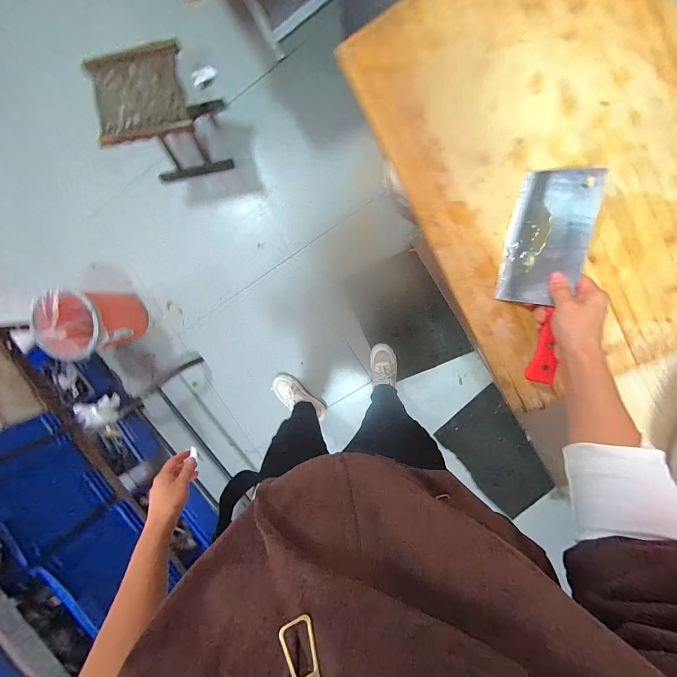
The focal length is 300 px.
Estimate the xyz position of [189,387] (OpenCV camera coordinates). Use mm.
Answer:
(-612, 201, 1239)

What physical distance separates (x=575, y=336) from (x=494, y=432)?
0.968 m

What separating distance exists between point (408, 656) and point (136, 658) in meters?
0.156

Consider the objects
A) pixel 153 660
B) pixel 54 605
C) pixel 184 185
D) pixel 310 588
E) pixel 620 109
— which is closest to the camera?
pixel 310 588

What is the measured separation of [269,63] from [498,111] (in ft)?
3.579

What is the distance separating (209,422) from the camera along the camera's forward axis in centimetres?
128.1

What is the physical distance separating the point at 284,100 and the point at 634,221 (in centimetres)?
120.5

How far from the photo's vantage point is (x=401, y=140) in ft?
1.336

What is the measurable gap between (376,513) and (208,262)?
49.13 inches

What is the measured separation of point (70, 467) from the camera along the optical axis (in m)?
0.990

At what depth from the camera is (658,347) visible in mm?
408

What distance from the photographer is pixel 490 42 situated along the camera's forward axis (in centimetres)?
37.8

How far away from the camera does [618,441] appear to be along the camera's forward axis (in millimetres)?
290

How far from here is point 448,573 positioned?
15.8cm

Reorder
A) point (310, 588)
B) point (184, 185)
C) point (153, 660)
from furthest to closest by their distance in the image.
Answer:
point (184, 185) → point (153, 660) → point (310, 588)

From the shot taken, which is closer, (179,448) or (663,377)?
(663,377)

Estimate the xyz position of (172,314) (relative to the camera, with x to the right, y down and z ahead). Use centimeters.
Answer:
(-69.3, -10.2, 126.4)

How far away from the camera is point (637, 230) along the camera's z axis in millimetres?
388

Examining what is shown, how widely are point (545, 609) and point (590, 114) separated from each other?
51.6 centimetres

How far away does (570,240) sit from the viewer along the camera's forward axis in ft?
1.239

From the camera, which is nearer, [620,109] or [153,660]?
[153,660]

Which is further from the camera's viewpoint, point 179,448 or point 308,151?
point 179,448

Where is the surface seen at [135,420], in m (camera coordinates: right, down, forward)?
(-0.805, 0.326, 1.199)
